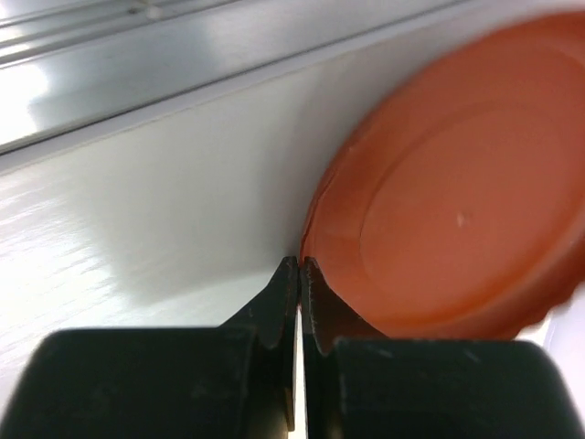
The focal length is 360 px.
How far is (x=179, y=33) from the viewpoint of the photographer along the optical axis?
0.097 m

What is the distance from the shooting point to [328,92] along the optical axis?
4.95 inches

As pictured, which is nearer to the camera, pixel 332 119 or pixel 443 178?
pixel 332 119

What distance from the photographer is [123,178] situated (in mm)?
106

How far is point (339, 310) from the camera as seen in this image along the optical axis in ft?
0.293

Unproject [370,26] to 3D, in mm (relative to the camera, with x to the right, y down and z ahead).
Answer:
(25, -67, 123)

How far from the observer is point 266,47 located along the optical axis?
10.9cm

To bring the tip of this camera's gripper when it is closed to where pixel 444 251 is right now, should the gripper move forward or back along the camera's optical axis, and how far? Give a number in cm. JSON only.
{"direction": "forward", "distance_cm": 3.6}

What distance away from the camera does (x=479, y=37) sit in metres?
0.146

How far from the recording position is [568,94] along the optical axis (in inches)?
6.34

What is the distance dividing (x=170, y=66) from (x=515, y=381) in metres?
0.104

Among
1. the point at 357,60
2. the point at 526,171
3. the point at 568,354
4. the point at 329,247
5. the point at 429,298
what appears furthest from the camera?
the point at 568,354

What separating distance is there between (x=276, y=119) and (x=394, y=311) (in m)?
0.125

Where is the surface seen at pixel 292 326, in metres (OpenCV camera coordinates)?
(-0.001, 0.025, 0.083)

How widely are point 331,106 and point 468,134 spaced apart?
0.220 feet

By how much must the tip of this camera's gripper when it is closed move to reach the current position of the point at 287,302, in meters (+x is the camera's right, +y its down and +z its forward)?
(-0.004, 0.003, -0.054)

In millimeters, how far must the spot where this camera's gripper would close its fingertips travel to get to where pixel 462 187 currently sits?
86

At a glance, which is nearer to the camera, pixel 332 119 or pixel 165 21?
pixel 165 21

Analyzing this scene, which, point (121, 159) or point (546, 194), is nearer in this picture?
point (121, 159)

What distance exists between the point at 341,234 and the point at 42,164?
0.354 ft

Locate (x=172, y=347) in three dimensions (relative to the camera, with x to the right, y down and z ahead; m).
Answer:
(-0.012, 0.012, 0.033)

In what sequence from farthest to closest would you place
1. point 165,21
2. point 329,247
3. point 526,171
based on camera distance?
point 526,171
point 329,247
point 165,21

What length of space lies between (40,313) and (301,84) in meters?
0.111

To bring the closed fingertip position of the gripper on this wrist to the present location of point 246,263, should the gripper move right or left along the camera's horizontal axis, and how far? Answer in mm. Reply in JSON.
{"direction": "left", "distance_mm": 21}

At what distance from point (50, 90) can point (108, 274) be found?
0.188 feet

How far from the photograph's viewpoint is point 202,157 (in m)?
0.114

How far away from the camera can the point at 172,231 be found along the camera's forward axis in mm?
120
